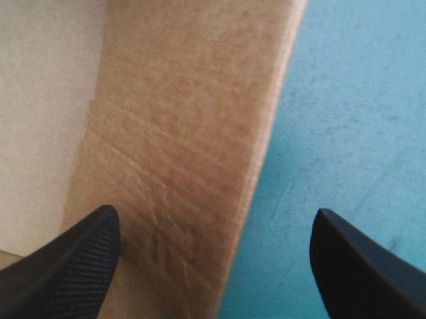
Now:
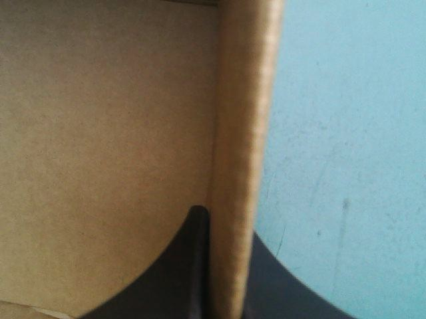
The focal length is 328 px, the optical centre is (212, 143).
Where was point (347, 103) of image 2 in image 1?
out of view
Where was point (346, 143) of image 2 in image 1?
[423, 150]
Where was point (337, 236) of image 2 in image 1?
hidden
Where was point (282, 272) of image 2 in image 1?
on the gripper
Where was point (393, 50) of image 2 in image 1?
out of view
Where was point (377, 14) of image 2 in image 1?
out of view
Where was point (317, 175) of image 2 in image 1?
[362, 195]
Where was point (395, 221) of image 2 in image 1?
out of view
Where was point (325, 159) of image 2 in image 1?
[380, 171]
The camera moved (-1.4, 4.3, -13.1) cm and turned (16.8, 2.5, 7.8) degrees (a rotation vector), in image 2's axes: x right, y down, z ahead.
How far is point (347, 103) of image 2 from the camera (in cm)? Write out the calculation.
Same point in image 1: out of view, so can't triangulate
Depth ≈ 32.5 cm
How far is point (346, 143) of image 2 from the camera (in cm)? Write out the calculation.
Same point in image 1: (423, 150)
Lens distortion: small
Corrected for the turn = (423, 150) rotated by (-16.8, -2.5, -7.8) degrees = (416, 219)
Shift in y = 219 - 143 = 76 px
Pixels from centre = 219 - 143 = 76 px
Depth = (focal length * move down - pixels from centre * move ahead) / shift = (328 * 4.3 - 76 * (-13.1)) / 76 = (1410.4 - (-995.6)) / 76 = 2406 / 76 = 31.7 cm
